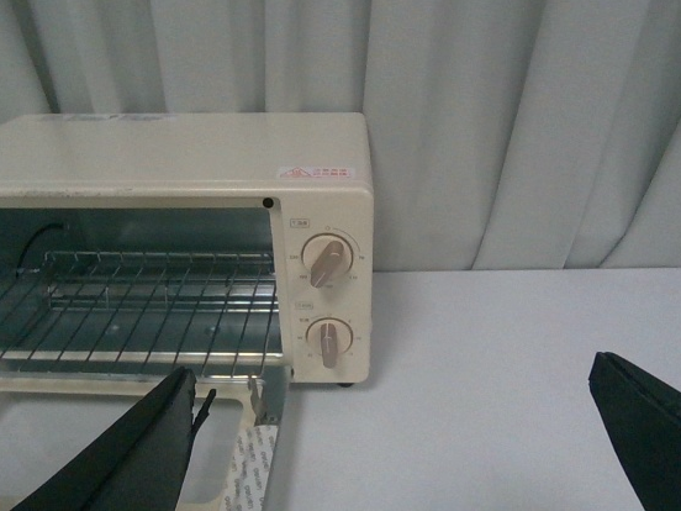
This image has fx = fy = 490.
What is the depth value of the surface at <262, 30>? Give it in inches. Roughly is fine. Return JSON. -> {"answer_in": 18}
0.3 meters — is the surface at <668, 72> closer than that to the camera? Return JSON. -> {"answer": false}
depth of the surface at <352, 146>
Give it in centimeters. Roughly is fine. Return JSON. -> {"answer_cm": 40}
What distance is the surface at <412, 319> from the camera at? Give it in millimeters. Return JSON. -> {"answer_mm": 545}
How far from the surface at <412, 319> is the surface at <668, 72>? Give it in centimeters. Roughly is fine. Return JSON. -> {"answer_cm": 36}
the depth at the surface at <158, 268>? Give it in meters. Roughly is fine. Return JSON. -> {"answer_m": 0.54}
